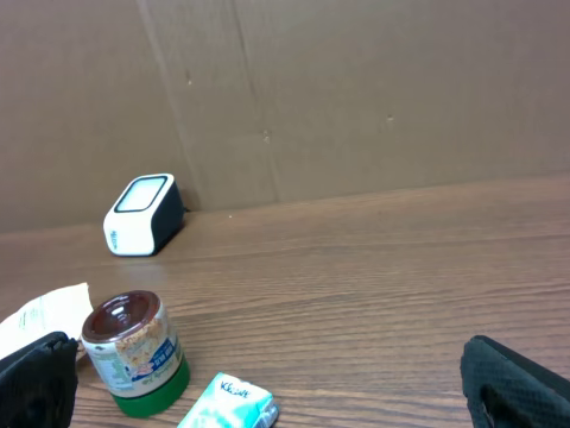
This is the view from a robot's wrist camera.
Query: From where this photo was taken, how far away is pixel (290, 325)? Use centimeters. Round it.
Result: 38
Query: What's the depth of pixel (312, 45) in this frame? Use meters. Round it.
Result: 0.54
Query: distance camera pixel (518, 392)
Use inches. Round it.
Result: 3
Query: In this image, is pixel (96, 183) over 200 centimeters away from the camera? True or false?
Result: False
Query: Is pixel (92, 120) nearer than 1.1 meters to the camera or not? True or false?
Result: True
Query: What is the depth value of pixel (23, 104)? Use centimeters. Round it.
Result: 69
